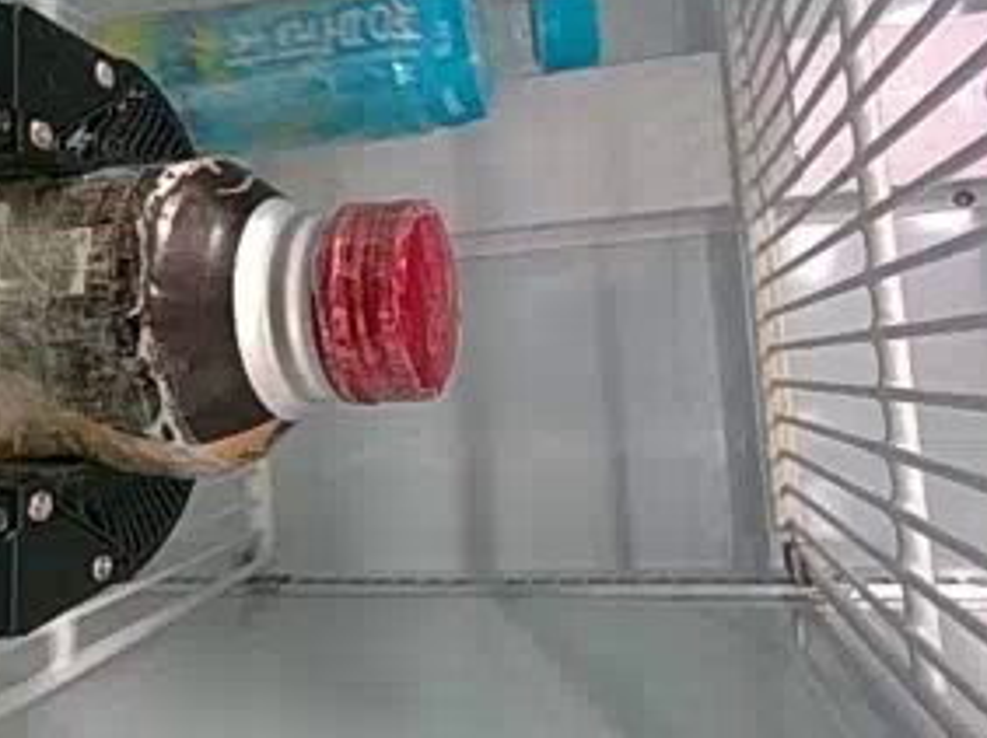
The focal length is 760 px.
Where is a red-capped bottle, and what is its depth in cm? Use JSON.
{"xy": [117, 316], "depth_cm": 13.0}
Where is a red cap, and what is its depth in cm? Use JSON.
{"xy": [386, 264], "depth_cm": 13.7}
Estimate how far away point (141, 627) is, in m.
0.313
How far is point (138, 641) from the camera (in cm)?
33.3
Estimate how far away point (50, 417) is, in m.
0.140
